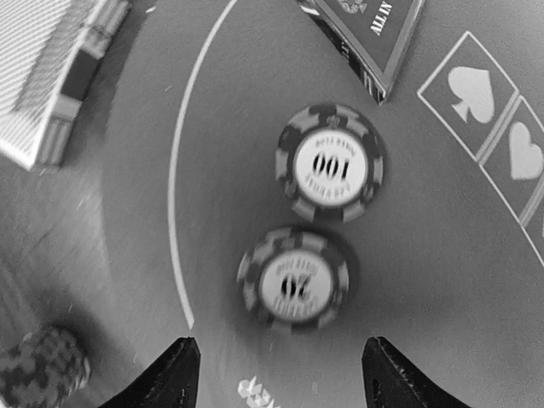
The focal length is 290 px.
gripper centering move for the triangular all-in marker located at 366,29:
3.5 centimetres right, 11.1 centimetres up
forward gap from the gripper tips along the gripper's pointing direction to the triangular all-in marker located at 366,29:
5.6 centimetres
